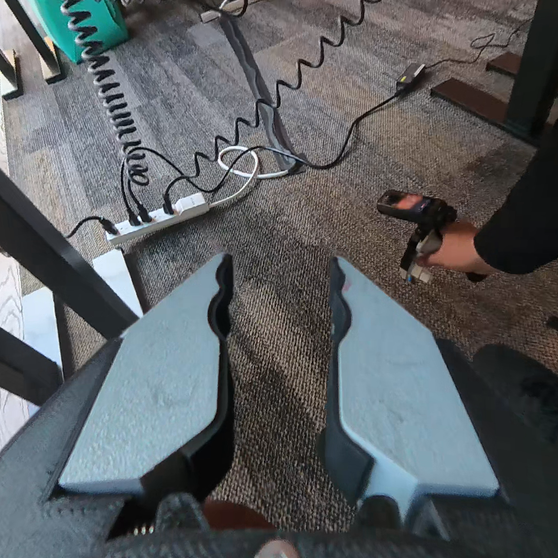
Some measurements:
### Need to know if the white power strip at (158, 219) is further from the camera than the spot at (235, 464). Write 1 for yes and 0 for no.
1

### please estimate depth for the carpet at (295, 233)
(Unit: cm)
91.5 centimeters.

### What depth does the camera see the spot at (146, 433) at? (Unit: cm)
7.0 centimeters from the camera.

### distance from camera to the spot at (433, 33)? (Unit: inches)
I'd estimate 53.4 inches.

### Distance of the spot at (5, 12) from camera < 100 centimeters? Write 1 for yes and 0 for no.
0

